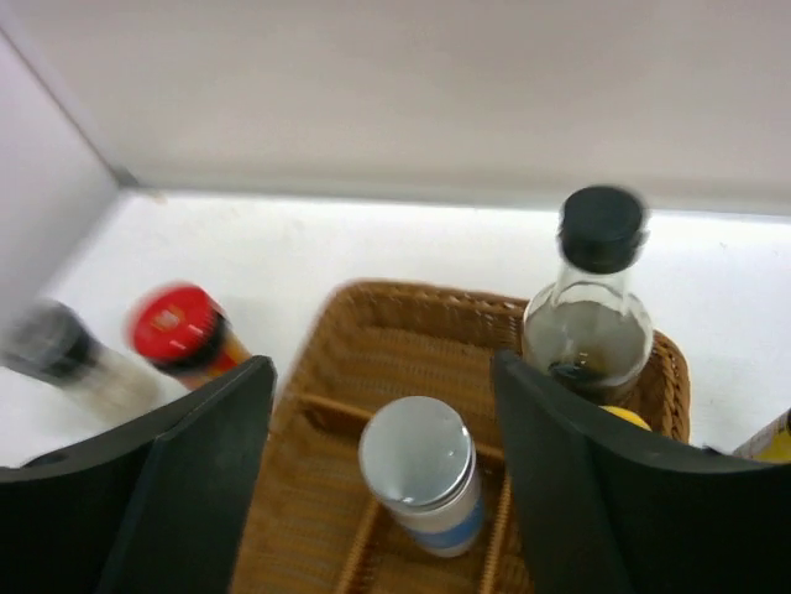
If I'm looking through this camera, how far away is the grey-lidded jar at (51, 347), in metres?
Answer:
0.373 metres
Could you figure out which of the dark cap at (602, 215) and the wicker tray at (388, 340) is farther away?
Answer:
The wicker tray
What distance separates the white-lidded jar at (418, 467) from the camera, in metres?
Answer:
0.243 metres
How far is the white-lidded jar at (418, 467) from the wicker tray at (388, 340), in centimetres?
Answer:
23.0 centimetres
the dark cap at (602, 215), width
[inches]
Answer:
1.2 inches
